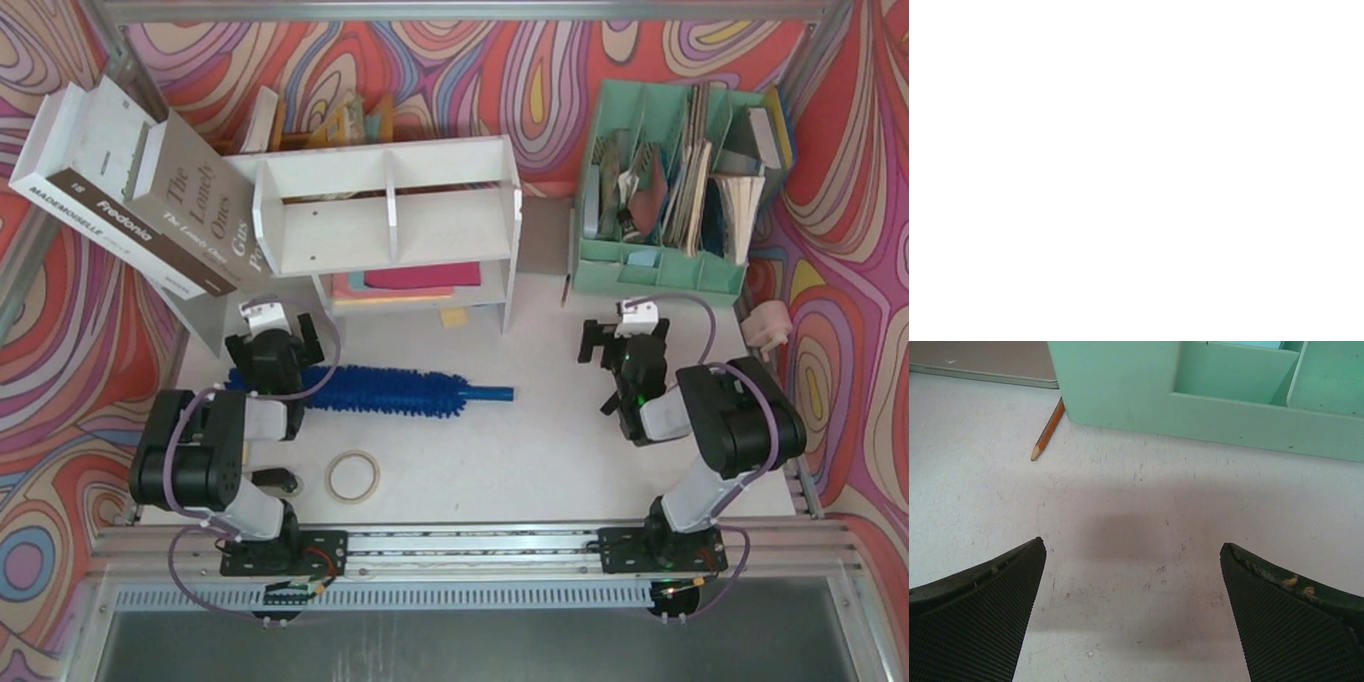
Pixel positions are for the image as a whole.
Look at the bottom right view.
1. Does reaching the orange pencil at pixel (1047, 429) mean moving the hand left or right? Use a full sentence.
Measured against the claw, the orange pencil at pixel (1047, 429) lies left.
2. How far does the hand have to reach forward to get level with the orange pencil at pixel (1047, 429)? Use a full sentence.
Only counting the approach direction, the orange pencil at pixel (1047, 429) is forward of the fingertip plane by 119 mm.
